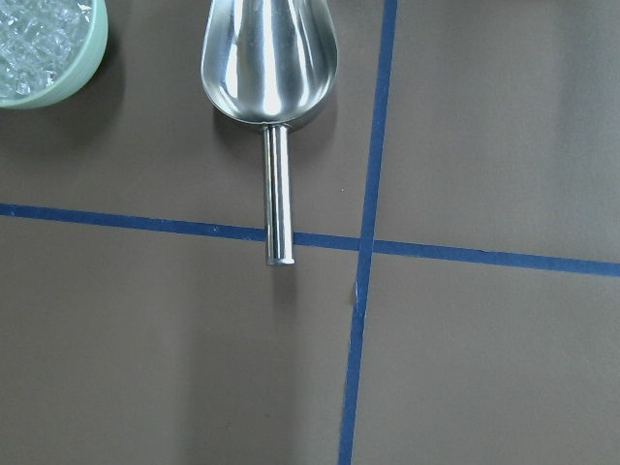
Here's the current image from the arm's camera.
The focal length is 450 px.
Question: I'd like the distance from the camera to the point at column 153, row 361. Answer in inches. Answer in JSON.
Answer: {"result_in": 13.9}

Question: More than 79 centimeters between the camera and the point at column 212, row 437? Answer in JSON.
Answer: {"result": false}

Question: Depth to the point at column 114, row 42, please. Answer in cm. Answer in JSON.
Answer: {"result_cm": 36.2}

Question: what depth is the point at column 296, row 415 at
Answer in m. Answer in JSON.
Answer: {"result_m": 0.345}

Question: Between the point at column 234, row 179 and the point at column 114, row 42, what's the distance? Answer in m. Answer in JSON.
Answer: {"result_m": 0.150}

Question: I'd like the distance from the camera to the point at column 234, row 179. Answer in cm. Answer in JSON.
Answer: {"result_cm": 35.3}

